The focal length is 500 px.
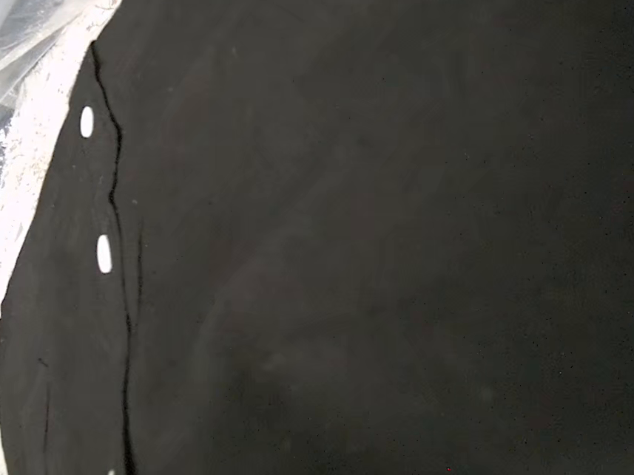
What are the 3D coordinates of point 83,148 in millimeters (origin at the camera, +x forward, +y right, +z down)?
(173, -87, -32)

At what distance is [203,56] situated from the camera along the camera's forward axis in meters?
0.122

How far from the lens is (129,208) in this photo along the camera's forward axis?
136 millimetres

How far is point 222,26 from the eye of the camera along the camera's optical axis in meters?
0.119

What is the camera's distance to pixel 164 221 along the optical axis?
12.3 cm

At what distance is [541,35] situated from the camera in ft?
0.229

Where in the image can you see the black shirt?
(421,184)

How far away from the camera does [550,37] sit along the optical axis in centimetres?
7.0

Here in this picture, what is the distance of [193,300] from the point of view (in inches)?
4.37

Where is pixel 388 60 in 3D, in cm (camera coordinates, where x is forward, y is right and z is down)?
(7.9, 0.9, -2.4)

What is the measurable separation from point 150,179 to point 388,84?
0.251 ft

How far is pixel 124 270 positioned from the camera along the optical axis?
13.3 cm
